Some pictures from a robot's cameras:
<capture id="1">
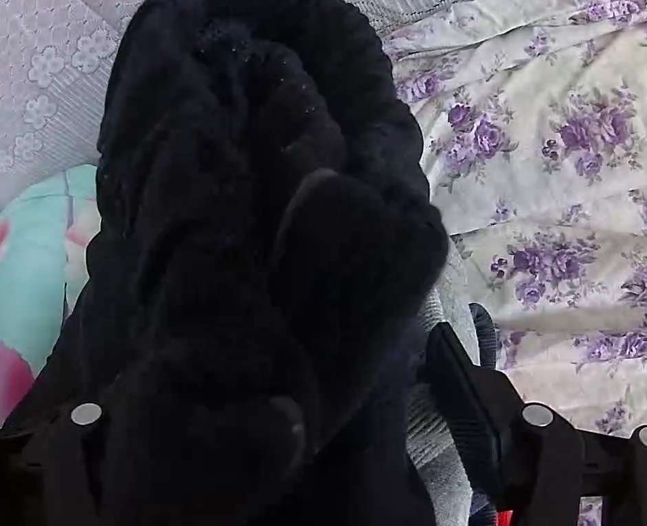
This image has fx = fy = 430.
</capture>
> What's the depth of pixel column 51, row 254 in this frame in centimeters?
35.1
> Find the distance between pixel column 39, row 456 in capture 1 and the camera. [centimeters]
6.6
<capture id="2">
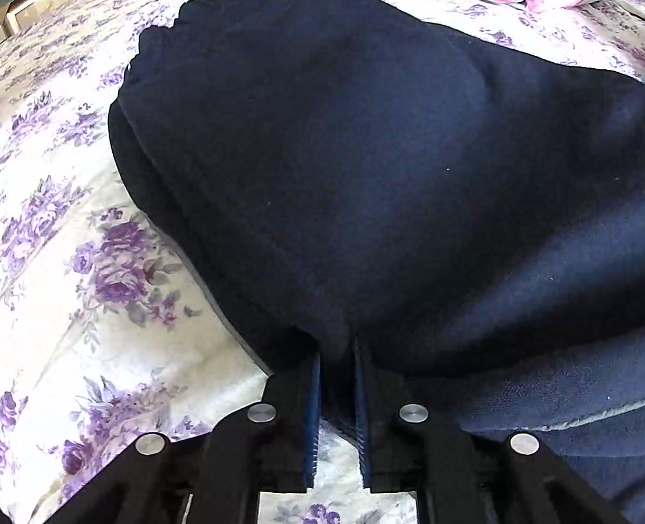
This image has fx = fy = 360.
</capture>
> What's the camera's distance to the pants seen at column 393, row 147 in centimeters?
15.1
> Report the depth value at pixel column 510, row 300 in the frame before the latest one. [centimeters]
22.6
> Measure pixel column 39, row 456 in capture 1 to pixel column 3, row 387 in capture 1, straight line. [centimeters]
31.0
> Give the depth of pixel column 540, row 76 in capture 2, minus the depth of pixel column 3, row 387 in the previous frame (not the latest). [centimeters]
-10.3
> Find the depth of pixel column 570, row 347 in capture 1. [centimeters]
19.9
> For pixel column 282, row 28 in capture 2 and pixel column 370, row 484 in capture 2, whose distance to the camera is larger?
pixel column 282, row 28 in capture 2
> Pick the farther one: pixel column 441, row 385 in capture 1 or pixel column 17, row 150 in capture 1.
pixel column 17, row 150 in capture 1
